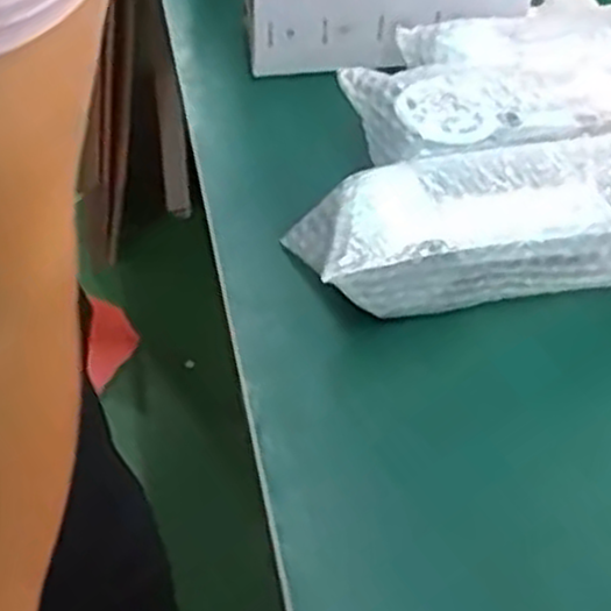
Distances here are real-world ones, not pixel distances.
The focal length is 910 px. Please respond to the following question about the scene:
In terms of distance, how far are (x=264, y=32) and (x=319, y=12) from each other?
4.0 centimetres

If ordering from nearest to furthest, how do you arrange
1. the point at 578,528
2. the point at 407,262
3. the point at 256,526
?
1. the point at 407,262
2. the point at 578,528
3. the point at 256,526

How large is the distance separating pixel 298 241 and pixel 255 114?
18.3cm

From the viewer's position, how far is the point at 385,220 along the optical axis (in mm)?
466

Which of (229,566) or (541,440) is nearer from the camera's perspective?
(541,440)

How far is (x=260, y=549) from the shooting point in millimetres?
1357

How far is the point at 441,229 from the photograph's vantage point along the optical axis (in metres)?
0.470

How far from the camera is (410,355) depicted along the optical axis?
0.559 metres

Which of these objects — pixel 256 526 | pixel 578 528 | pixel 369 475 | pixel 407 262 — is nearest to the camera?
pixel 407 262

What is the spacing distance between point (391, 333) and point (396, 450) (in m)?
0.075

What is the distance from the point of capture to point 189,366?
1.397 meters

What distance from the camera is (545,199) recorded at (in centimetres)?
49.4

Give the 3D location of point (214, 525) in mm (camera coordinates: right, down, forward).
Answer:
(-139, 335, 1399)

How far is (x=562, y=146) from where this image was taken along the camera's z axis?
51.7 centimetres

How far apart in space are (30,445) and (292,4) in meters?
0.399

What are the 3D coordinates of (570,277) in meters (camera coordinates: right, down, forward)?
(0.141, -0.015, 0.497)

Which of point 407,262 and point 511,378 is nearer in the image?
point 407,262

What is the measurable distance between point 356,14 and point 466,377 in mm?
263

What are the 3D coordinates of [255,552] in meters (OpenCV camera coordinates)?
(-0.075, 0.364, 1.363)

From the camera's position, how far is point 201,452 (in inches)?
55.42

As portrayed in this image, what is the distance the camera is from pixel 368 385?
1.893 ft

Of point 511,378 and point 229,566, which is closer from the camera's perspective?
point 511,378

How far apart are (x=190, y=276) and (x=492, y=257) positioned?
937 mm
